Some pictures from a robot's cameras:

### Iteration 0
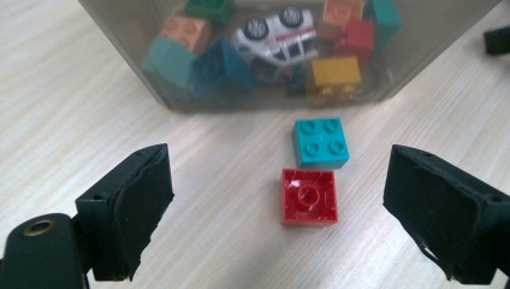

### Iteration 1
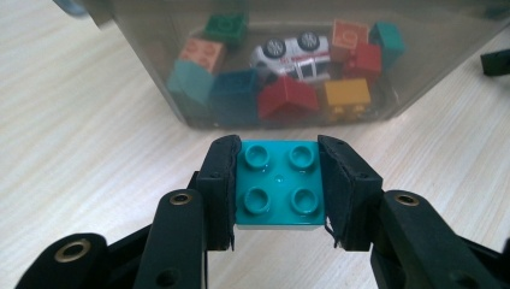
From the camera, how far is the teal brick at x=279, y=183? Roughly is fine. 4 inches
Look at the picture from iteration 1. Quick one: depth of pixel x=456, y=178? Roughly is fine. 8 inches
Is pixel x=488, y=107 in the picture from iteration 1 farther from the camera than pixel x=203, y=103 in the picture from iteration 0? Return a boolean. True
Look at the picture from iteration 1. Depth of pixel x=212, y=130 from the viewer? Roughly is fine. 9 inches
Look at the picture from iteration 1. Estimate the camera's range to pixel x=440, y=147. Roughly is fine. 8 inches
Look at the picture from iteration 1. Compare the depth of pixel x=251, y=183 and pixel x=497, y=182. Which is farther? Pixel x=497, y=182
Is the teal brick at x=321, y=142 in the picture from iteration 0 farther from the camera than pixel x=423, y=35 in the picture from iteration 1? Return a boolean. True
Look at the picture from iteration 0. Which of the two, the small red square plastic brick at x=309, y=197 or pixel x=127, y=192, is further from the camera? The small red square plastic brick at x=309, y=197
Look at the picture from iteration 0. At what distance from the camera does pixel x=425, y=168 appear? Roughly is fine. 3 inches
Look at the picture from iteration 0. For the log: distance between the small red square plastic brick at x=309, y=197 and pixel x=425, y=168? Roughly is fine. 4 inches
